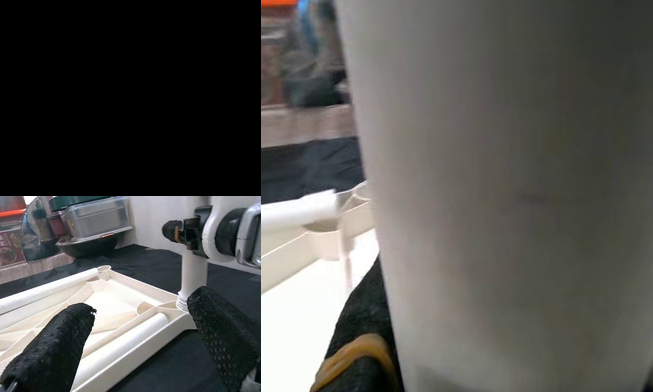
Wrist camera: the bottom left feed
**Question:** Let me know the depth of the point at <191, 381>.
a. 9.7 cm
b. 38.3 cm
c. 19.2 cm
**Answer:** c

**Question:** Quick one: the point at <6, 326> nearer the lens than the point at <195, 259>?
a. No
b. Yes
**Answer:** a

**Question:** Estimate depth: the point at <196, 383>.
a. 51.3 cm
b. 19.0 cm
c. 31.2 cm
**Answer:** b

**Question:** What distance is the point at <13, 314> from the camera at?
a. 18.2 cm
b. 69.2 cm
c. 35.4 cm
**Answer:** c

